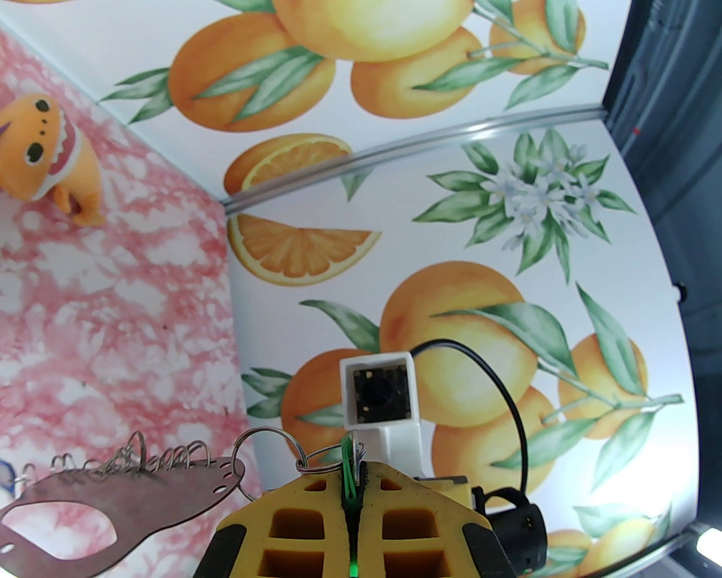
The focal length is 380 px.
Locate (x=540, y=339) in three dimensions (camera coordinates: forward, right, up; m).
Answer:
(0.638, 0.347, -0.090)

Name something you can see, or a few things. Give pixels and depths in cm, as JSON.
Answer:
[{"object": "green key", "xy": [348, 460], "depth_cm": 8.3}]

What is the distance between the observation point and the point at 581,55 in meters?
0.519

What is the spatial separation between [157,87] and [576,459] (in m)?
0.975

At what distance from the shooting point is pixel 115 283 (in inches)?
17.22

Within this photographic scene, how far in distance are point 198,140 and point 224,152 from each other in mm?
69

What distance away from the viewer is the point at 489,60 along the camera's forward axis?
550 millimetres

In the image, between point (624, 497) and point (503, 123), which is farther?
point (503, 123)

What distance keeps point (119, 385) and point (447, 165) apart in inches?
28.24

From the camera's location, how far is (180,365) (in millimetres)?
538

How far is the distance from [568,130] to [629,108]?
6.033ft

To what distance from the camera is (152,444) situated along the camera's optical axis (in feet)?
1.386

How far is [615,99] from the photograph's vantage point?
1820 millimetres

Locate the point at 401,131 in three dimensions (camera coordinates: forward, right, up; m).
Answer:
(0.732, 0.101, 0.327)

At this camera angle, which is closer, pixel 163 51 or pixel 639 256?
pixel 163 51

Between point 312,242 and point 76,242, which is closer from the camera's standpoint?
point 76,242

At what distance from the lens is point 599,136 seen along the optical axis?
678 mm

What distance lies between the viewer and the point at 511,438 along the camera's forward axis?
0.612 meters
